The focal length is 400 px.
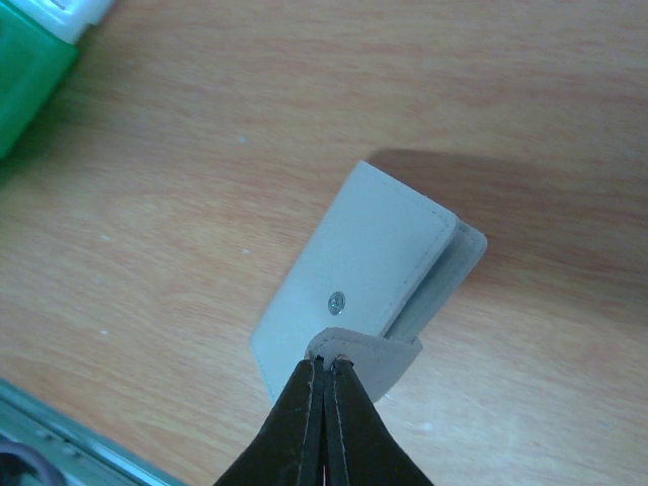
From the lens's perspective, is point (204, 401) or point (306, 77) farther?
point (204, 401)

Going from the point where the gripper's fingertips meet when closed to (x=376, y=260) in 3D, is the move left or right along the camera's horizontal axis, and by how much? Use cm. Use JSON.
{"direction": "right", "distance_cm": 1.9}

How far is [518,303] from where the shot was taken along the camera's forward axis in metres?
0.167

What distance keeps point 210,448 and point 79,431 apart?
0.109 meters

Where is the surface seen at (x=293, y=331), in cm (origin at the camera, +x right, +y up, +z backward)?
(-1.2, -4.0, -17.2)

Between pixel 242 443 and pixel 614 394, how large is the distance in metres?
0.177

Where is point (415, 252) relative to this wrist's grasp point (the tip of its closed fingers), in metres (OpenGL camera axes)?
(0.030, 0.030, -0.035)

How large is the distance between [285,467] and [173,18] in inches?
10.14

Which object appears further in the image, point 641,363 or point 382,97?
point 382,97

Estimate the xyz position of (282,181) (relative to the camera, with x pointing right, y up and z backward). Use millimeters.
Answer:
(-20, 30, -208)

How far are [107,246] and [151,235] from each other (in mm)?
37

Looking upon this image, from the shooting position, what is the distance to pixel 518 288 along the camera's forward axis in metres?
0.167

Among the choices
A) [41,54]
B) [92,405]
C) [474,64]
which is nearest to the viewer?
[474,64]

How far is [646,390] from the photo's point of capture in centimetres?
15.1

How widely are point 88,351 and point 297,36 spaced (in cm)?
23.3

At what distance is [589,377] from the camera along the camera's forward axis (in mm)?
158

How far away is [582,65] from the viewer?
0.159 meters

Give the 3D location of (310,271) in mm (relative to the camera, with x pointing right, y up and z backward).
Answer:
(-5, -14, -174)

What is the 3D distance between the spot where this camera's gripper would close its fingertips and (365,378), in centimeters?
2.4

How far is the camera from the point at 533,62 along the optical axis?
0.545 ft

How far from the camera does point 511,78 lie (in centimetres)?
16.9

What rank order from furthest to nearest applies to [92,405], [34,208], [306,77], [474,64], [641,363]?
[34,208]
[92,405]
[306,77]
[474,64]
[641,363]

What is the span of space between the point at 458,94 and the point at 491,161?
0.034 meters

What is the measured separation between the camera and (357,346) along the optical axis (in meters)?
0.102

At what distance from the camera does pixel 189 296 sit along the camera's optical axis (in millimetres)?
229

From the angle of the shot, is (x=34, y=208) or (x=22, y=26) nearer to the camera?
(x=22, y=26)

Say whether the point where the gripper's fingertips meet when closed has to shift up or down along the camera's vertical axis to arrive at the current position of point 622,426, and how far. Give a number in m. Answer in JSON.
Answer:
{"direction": "down", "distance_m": 0.039}
